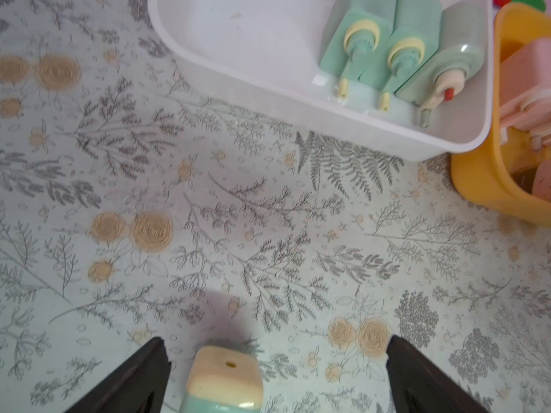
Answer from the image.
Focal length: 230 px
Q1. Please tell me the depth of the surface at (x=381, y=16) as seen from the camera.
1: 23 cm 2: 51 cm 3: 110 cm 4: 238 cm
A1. 1: 23 cm

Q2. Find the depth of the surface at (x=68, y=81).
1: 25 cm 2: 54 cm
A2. 1: 25 cm

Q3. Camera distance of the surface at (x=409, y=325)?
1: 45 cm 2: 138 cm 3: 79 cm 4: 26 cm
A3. 4: 26 cm

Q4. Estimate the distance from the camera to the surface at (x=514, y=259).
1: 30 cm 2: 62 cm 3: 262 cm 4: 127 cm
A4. 1: 30 cm

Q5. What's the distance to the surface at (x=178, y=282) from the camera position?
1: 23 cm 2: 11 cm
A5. 1: 23 cm

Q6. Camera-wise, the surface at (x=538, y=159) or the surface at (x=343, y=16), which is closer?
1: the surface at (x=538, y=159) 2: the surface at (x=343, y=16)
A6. 2: the surface at (x=343, y=16)

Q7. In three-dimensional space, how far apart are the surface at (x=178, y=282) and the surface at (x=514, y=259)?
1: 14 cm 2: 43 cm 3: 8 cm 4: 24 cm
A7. 2: 43 cm

